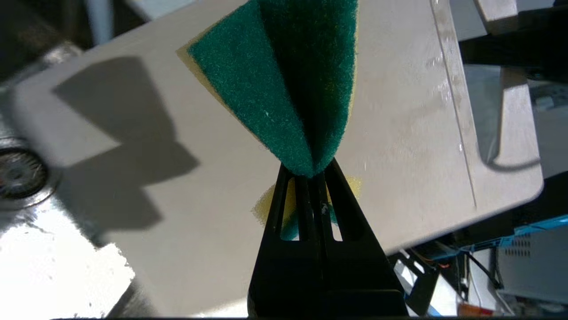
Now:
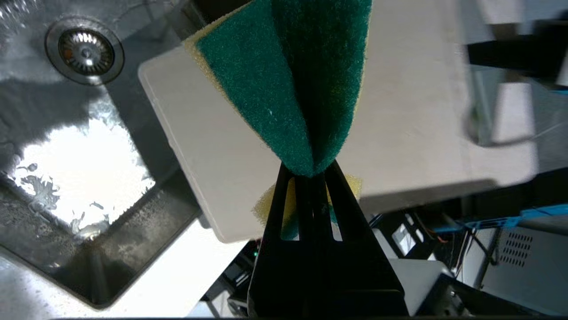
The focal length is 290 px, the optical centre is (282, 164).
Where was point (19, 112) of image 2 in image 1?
out of view
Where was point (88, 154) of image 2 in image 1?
[34, 285]
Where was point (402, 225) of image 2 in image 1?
[398, 260]
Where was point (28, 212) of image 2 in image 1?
out of view
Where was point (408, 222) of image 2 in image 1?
[404, 256]
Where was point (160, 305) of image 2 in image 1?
out of view
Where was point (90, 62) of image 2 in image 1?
[18, 182]
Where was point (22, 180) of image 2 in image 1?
out of view
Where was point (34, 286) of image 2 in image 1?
out of view
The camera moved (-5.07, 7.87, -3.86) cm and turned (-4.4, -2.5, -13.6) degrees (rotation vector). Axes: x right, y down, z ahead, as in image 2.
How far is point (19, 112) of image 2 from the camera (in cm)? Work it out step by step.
Match in image 1: out of view, so can't triangulate
Depth by eye: about 46.7 cm
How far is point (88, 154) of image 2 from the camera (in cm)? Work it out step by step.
Match in image 1: (34, 285)
Lens distortion: small
Without the rotation = (34, 285) rotated by (4.4, 2.5, 13.6) degrees = (42, 200)
Shift in x = 42 - 88 = -46 px
Pixels from centre = 42 - 282 = -240 px
Depth = (focal length * move right - pixels from centre * move ahead) / shift = (290 * (-5.07) - (-240) * (-3.86)) / (-46) = (-1470.3 - 926.4) / (-46) = -2396.7 / (-46) = 52.1 cm
